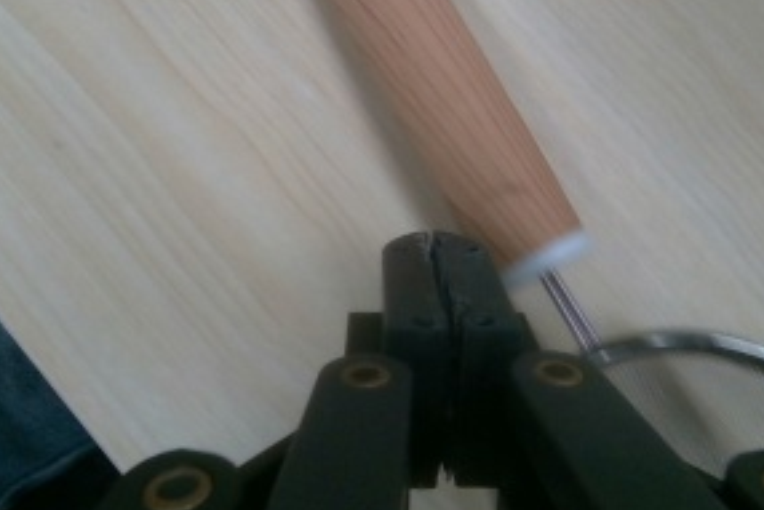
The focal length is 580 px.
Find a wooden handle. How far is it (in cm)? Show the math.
Pixel: (460, 118)
Opposite edges: (394, 105), (481, 54)
Span in pixels = √((481 - 394)² + (105 - 54)²) = 101 px
Actual span ≈ 2.2 cm
Distance from the camera = focal length × actual span / span in pixels = 580 × 2.2 / 101 = 12.6 cm
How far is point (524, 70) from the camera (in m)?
0.138
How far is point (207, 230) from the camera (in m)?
0.141
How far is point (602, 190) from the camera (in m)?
0.136
